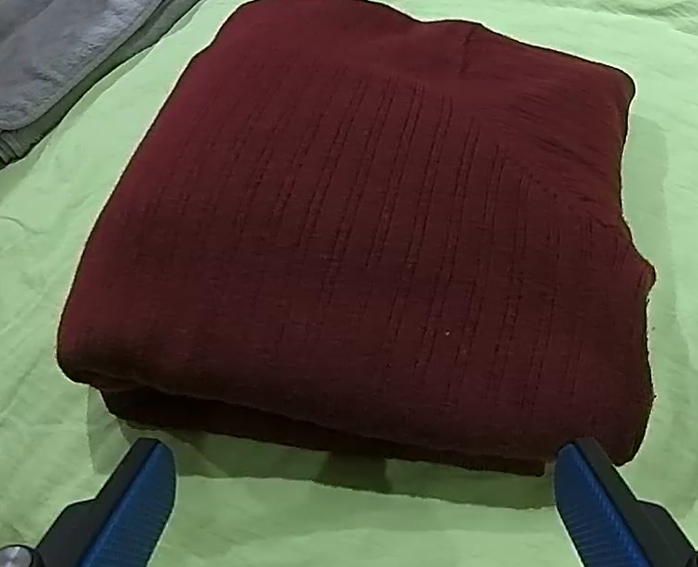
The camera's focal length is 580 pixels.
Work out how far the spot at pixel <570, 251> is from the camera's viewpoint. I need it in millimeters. about 190 mm
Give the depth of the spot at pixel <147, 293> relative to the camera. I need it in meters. about 0.197 m
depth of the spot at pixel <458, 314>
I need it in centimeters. about 18.5 cm
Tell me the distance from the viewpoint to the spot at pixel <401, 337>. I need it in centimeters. about 18.3 cm
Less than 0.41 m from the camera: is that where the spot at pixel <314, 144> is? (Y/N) Y
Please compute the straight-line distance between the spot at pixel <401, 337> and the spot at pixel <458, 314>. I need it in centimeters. about 2.0 cm
